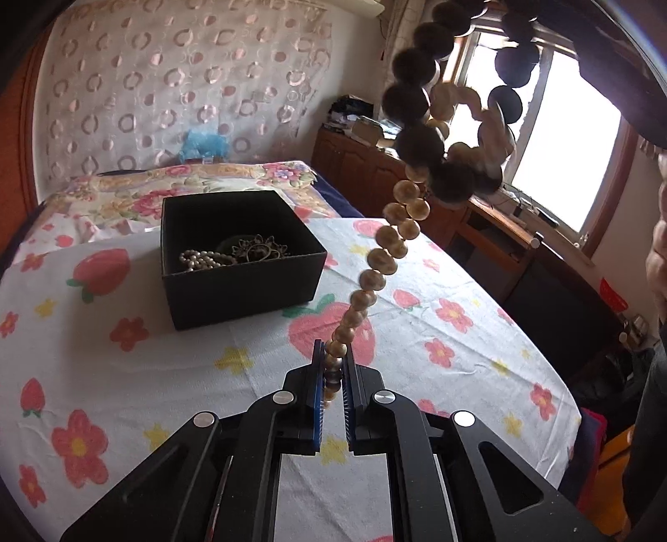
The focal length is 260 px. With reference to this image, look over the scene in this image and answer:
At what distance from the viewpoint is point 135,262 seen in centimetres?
20.7

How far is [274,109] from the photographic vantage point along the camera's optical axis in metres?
1.646

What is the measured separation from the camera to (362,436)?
6.6cm

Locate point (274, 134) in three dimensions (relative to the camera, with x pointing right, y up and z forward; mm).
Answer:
(-480, 1206, 1793)

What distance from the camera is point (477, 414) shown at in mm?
184

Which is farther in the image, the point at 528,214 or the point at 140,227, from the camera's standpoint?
the point at 528,214

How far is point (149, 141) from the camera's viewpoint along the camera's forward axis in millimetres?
1281

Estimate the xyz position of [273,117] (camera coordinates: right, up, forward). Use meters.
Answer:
(-0.476, 1.318, 1.687)

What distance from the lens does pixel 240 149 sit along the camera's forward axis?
174.3cm

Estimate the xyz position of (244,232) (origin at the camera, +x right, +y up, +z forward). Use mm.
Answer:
(-101, 58, 276)

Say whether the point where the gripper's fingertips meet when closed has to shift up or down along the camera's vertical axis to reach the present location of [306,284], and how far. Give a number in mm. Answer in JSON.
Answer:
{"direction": "up", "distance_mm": 34}

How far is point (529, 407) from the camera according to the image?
0.652 feet

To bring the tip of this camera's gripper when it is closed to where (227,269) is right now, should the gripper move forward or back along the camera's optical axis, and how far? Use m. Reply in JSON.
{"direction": "forward", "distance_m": 0.031}

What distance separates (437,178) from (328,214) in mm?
1030

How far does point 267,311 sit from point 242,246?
0.086 m

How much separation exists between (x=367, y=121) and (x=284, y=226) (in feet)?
5.598

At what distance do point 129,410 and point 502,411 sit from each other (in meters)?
0.314

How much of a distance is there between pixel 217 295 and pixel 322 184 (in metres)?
1.254

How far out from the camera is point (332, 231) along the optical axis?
35.6 cm

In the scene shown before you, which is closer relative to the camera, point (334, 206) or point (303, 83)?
point (334, 206)

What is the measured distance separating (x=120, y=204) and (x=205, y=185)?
402 millimetres

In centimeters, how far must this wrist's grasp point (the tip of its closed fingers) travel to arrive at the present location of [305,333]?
8.3

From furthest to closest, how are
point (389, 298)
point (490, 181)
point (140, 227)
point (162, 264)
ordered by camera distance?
point (140, 227)
point (389, 298)
point (162, 264)
point (490, 181)

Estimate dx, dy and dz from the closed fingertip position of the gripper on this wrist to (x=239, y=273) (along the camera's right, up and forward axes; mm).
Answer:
(-64, 42, 39)

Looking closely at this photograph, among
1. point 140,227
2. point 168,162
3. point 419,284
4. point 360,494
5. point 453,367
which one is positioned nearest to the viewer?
point 360,494

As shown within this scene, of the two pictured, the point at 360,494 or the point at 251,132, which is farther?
the point at 251,132

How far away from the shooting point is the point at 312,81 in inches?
63.19
